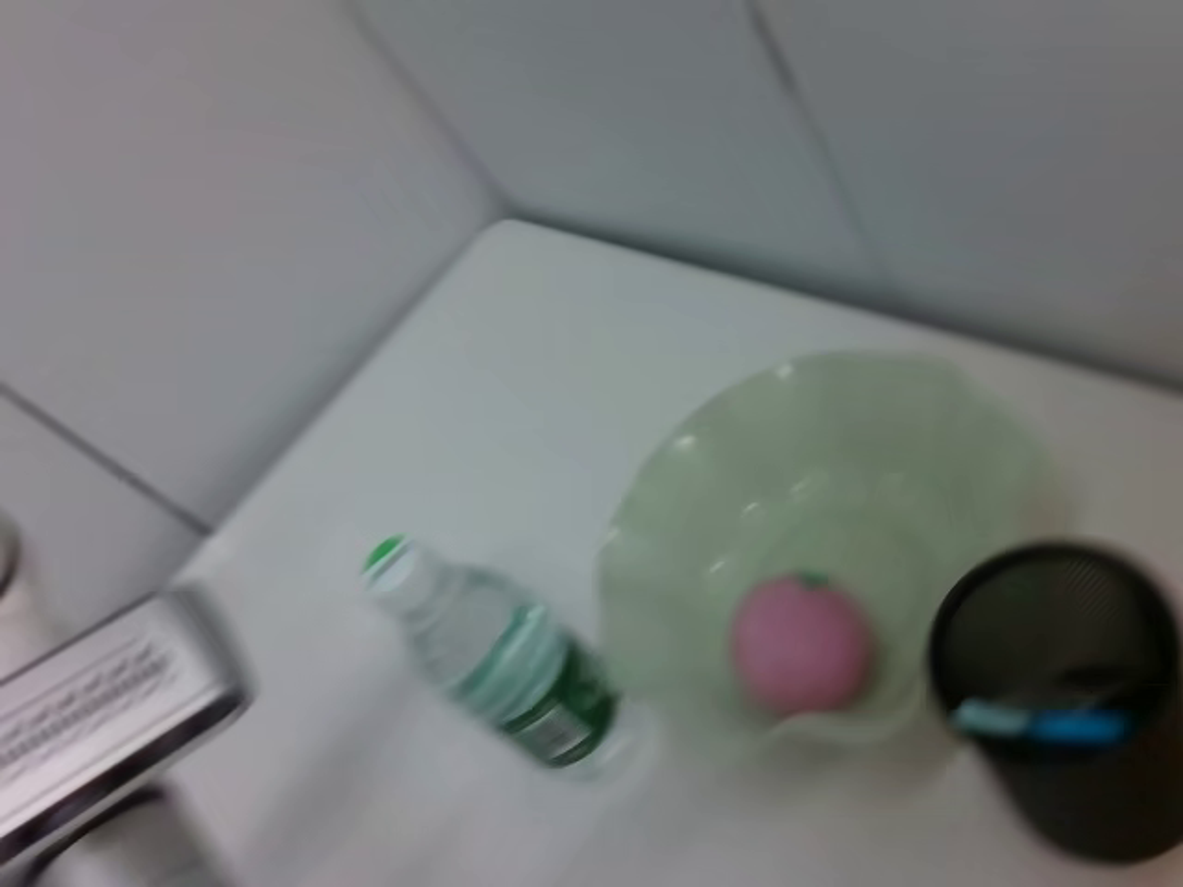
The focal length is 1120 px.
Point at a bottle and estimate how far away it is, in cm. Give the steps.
Location: (501, 658)
Edge pixels: (449, 695), (529, 593)
Span in pixels = √((529 − 449)² + (695 − 593)²) = 130 px
Physical span ≈ 5.8 cm
Depth = focal length × physical span ÷ span in pixels = 1120 × 5.8 ÷ 130 = 50.0 cm
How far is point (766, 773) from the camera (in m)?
0.524
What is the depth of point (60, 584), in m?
0.857
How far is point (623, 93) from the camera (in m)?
0.667
